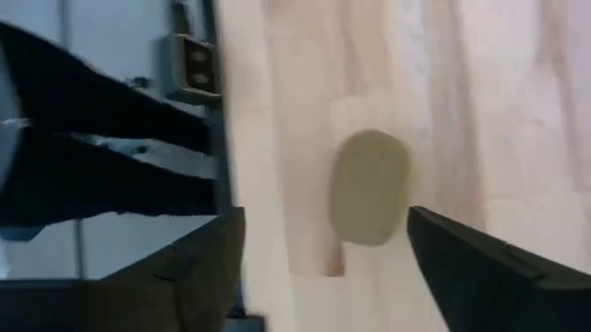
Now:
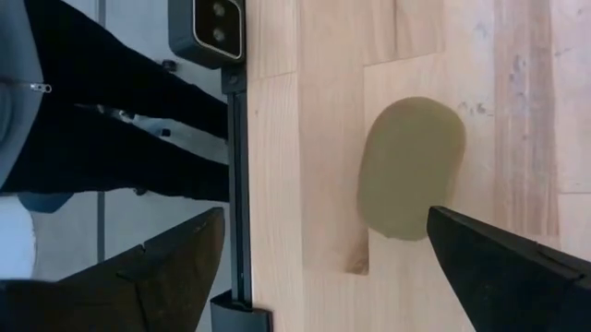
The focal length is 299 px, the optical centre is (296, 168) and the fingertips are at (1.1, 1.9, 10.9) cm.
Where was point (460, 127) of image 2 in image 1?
[406, 152]
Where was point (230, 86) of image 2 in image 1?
[212, 118]
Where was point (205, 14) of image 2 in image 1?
[188, 63]
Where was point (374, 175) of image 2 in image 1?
[342, 195]
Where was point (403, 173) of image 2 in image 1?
[364, 192]
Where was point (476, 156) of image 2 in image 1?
[422, 173]
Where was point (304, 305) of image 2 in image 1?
[293, 308]
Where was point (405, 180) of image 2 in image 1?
[367, 197]
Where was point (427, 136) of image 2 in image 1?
[380, 162]
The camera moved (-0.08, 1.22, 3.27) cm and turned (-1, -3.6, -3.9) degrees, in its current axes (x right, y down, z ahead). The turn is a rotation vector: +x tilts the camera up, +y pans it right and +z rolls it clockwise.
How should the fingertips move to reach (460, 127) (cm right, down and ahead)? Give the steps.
In image 1: (406, 152)
Lens distortion: small
With the camera's turn undone = (406, 152) rotated by (1, 3.6, 3.9) degrees = (429, 155)
Shift in x = 429 − 460 = -31 px
Pixels from centre = 429 − 296 = 133 px
Depth = (focal length × move right − pixels from centre × move ahead) ÷ shift = (299 × (-0.08) − 133 × 3.27) ÷ (-31) = (-23.92 − 434.91) ÷ (-31) = -458.83 ÷ (-31) = 14.8 cm
Right of the camera = (x − centre x) × depth ÷ focal length = (460 − 296) × 14.8 ÷ 299 = 8.1 cm
Down from the camera = (y − centre y) × depth ÷ focal length = (127 − 168) × 14.8 ÷ 299 = -2.0 cm
From the fingertips = (right, down, depth) − fingertips = (8.1, -2.0, 14.8) − (1.1, 1.9, 10.9) = (7.0, -3.9, 3.9) cm
Between the fingers? no
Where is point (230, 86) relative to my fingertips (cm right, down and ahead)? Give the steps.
In image 1: (212, 118)
Lens distortion: small
With the camera's turn undone = (212, 118) rotated by (1, 3.6, 3.9) degrees = (235, 109)
Shift in y = 109 − 86 = 23 px
Pixels from centre = 109 − 168 = -59 px
Depth = (focal length × move down − pixels from centre × move ahead) ÷ shift = (299 × 1.22 − (-59) × 3.27) ÷ 23 = (364.78 − (-192.93)) ÷ 23 = 557.71 ÷ 23 = 24.2 cm
Right of the camera = (x − centre x) × depth ÷ focal length = (230 − 296) × 24.2 ÷ 299 = -5.3 cm
Down from the camera = (y − centre y) × depth ÷ focal length = (86 − 168) × 24.2 ÷ 299 = -6.6 cm
From the fingertips = (right, down, depth) − fingertips = (-5.3, -6.6, 24.2) − (1.1, 1.9, 10.9) = (-6.4, -8.5, 13.3) cm
Between the fingers? no
